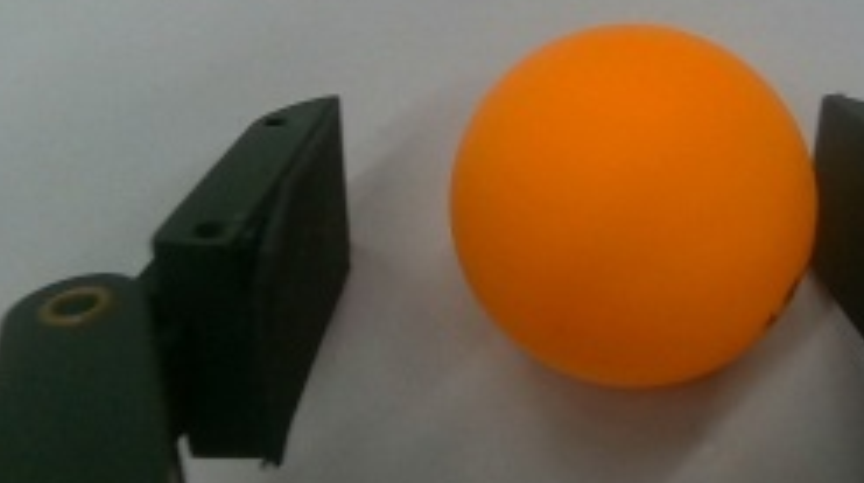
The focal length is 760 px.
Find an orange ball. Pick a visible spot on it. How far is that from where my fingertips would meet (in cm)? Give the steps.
Where the fingertips would meet: at (568, 157), depth ≈ 11.2 cm
Orange ball: at (634, 201), depth ≈ 7.1 cm
Ahead = object depth - fingertip depth = 7.1 - 11.2 = -4.1 cm
Right of the fingertips ≈ 0.3 cm
Down from the fingertips ≈ 0.3 cm
Straight-line distance = sqrt(ahead^2 + right^2 + down^2) = sqrt((-4.1)^2 + 0.3^2 + 0.3^2) = 4.1 cm
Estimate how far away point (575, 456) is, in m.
0.09
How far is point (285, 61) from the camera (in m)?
0.12
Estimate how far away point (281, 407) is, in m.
0.07
